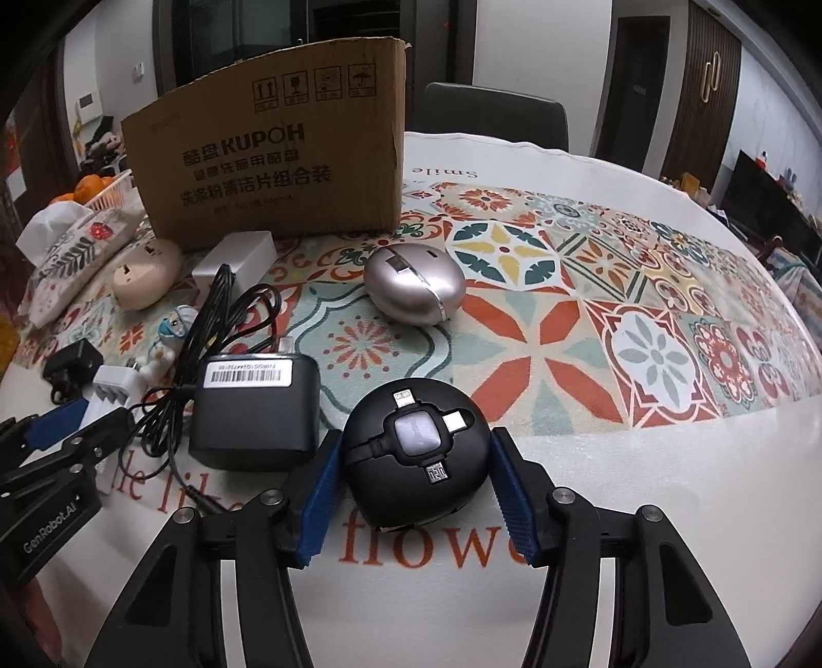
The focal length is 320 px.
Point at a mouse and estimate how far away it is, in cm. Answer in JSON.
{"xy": [415, 283], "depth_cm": 14.9}
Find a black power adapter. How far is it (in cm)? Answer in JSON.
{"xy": [255, 418], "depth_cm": 9.9}
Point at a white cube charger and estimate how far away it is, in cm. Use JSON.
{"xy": [249, 254], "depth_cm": 17.7}
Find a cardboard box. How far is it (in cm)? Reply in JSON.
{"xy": [286, 142], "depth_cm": 16.3}
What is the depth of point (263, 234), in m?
0.19
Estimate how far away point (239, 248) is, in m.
0.18
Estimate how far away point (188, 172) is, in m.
0.16
